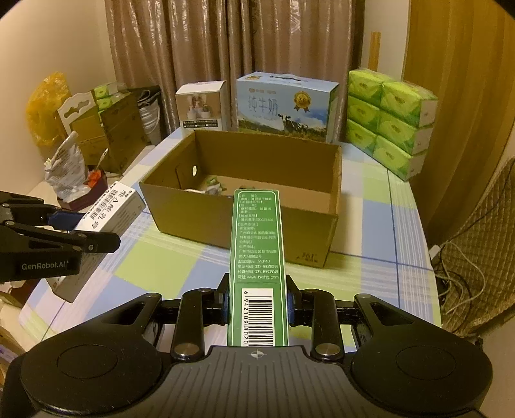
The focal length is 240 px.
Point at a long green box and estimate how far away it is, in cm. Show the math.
Pixel: (257, 257)
Endpoints: (229, 267), (285, 268)
Size in pixels = √((285 - 229)² + (268 - 267)²) = 56 px
True size ≈ 2.7 cm
Depth = focal length · true size / size in pixels = 240 · 2.7 / 56 = 11.6 cm
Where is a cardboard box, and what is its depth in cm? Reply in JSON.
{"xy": [205, 218], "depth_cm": 40.1}
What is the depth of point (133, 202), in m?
0.21
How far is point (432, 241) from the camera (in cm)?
90.7
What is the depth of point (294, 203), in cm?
53.3
